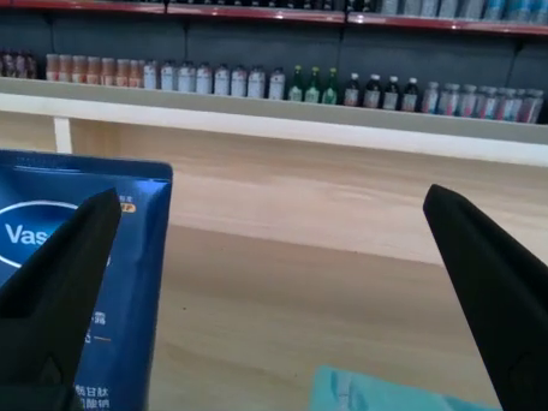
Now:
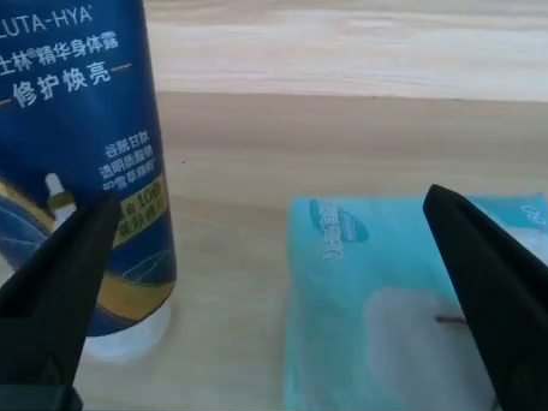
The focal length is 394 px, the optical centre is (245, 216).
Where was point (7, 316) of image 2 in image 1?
on the gripper
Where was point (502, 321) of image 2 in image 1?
on the gripper
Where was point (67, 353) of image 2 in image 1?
on the gripper
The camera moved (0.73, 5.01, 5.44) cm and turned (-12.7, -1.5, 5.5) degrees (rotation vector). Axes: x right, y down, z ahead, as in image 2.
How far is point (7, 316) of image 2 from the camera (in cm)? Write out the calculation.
Match in image 1: it moves with the camera, so can't triangulate
Depth ~ 7.7 cm
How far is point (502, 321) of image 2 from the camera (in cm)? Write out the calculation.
Match in image 1: it moves with the camera, so can't triangulate
Depth ~ 8.4 cm
